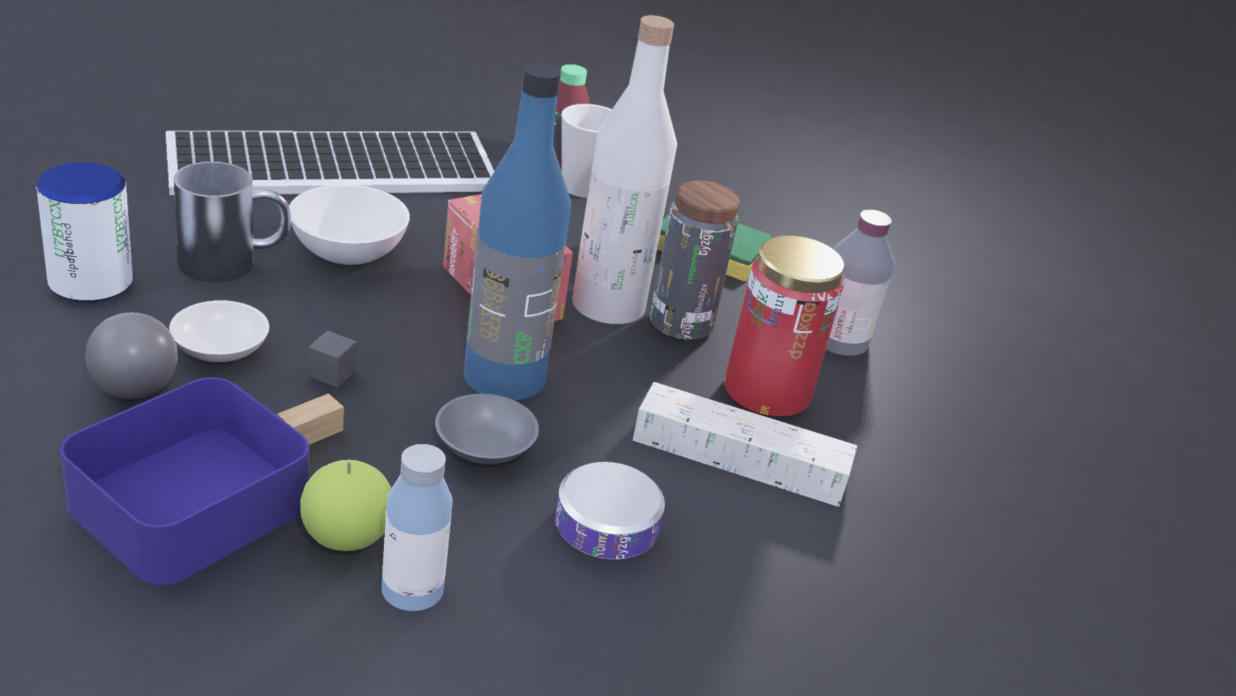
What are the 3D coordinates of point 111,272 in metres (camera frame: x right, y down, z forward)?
(-0.464, -0.069, 1.179)

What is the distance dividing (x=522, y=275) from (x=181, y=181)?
0.378 metres

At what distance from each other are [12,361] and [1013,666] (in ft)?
2.817

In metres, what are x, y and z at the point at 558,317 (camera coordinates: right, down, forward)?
(-0.059, -0.030, 1.276)

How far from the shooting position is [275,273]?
4.177 feet

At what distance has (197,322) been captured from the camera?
1169 millimetres

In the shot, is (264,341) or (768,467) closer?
(768,467)

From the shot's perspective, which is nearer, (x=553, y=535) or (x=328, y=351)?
(x=553, y=535)

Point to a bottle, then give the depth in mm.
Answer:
(417, 531), 891 mm

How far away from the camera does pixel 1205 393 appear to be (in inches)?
53.10

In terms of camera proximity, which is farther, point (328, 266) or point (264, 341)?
point (328, 266)

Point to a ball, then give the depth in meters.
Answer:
(131, 355), 1.039 meters

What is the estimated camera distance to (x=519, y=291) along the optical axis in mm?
1094

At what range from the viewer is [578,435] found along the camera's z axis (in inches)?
44.63

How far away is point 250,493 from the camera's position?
0.941 metres

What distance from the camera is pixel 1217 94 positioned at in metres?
2.137

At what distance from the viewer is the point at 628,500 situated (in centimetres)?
101.8

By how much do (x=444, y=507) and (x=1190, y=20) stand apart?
2116 millimetres

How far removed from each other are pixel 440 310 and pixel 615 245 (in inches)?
7.24
